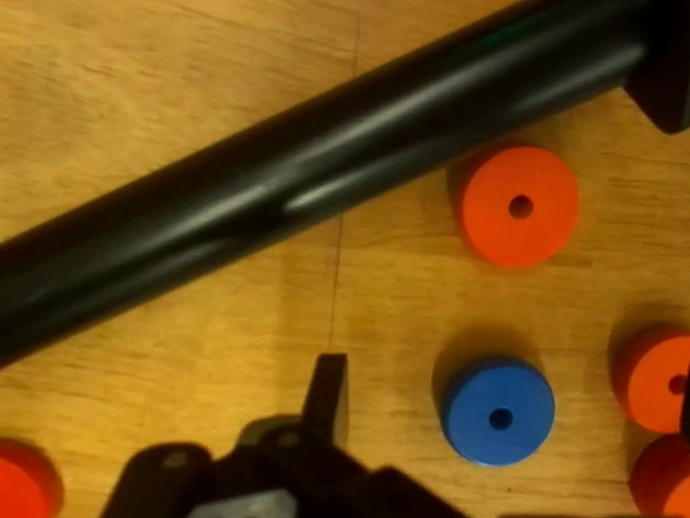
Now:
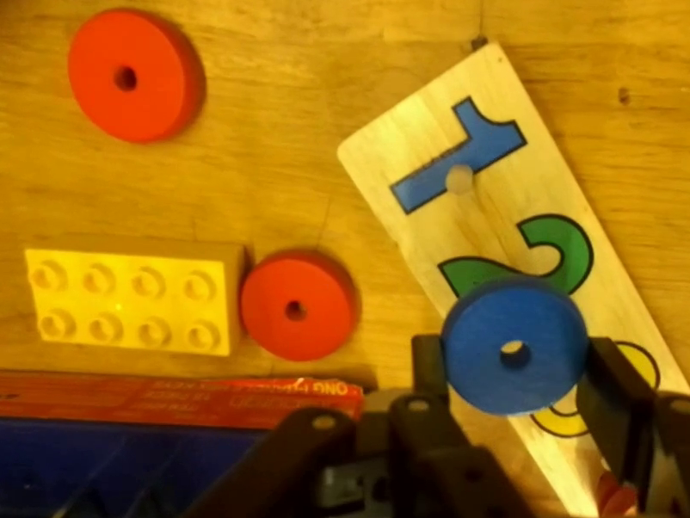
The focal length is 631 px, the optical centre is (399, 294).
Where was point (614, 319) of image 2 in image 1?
out of view
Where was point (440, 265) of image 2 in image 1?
out of view
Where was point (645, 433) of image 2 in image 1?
on the gripper
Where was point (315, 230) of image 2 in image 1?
out of view
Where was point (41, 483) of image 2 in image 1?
out of view
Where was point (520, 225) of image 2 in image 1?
out of view
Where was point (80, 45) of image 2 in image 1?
out of view
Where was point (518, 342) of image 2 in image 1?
out of view
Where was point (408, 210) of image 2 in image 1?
out of view
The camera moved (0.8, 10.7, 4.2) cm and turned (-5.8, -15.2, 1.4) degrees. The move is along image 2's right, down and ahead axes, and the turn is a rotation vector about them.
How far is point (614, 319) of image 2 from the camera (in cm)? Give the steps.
Same point in image 1: out of view, so can't triangulate
Depth by eye ≈ 19.2 cm
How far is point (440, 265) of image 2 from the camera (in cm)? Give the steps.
Same point in image 1: out of view, so can't triangulate
Depth by eye ≈ 19.2 cm
